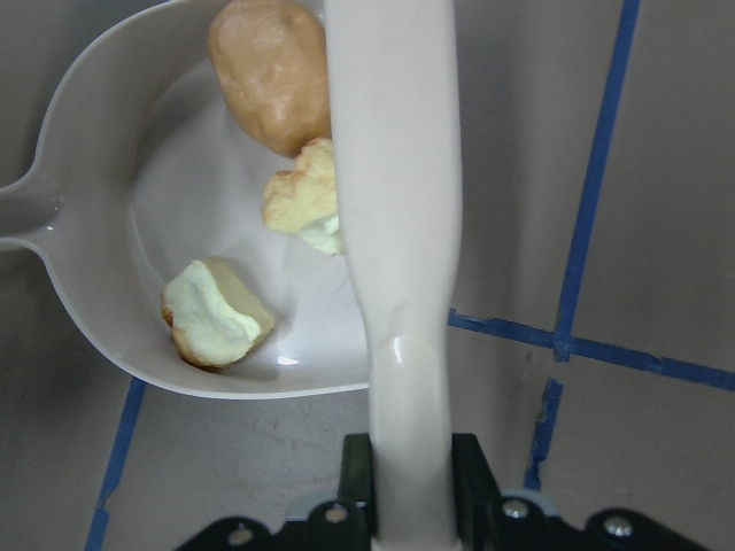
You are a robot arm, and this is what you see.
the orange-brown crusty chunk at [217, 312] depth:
0.299m
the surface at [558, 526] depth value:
0.109m
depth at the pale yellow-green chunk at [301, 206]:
0.294m
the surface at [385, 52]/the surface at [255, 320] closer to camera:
the surface at [385, 52]
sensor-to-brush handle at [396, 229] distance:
0.163m
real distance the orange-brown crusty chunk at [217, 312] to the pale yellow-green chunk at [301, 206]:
0.076m
